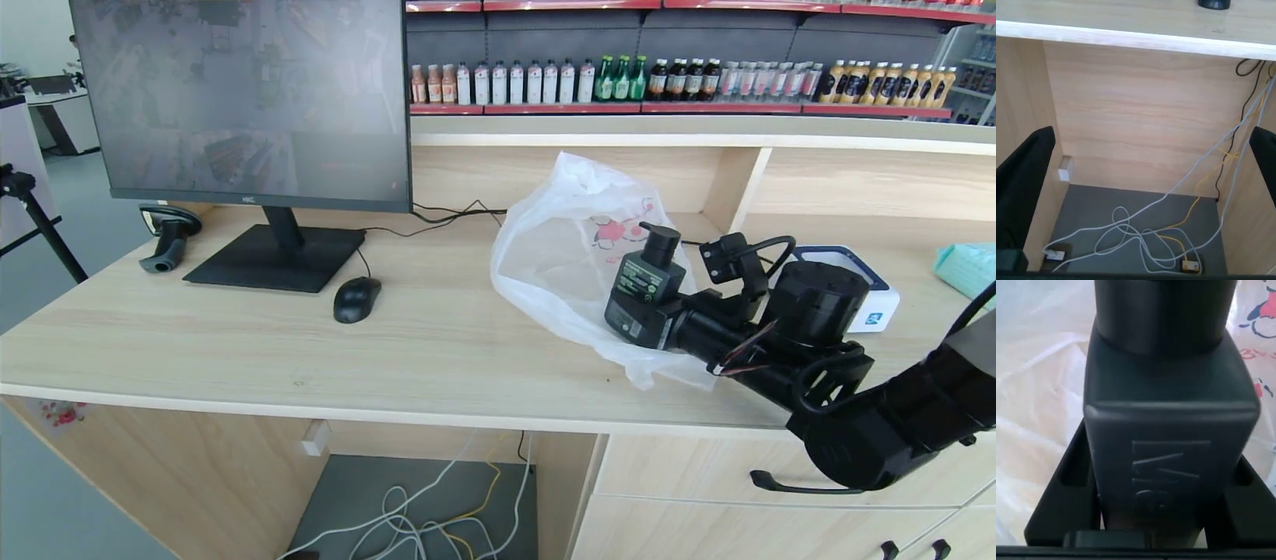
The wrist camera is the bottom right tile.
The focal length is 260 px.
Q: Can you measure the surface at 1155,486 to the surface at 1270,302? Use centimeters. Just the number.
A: 21.6
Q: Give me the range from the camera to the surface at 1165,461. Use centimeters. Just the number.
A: 6.4
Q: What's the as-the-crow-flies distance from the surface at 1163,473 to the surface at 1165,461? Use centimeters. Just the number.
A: 0.5
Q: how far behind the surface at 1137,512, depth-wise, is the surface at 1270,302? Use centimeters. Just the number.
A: 13.6
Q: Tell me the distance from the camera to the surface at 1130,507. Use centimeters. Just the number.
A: 7.9
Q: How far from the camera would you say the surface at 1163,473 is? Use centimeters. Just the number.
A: 6.8
